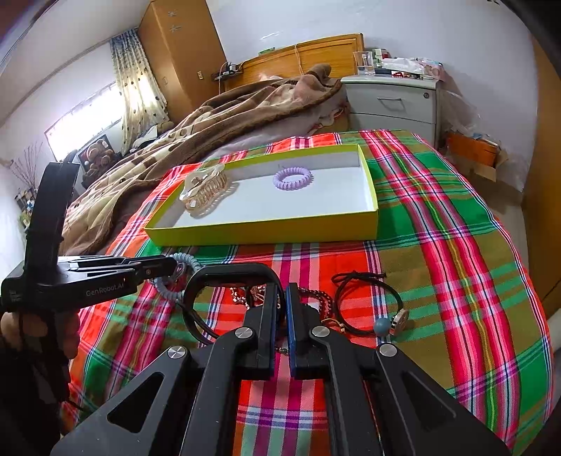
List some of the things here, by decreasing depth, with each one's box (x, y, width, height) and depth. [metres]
gray nightstand: [342, 75, 97, 72], 0.683 m
clear drinking glass: [353, 51, 22, 24], 0.627 m
brown blanket: [60, 64, 281, 191], 0.603 m
beige hair claw clip: [179, 163, 49, 50], 0.293 m
purple coil hair tie: [273, 167, 39, 23], 0.283 m

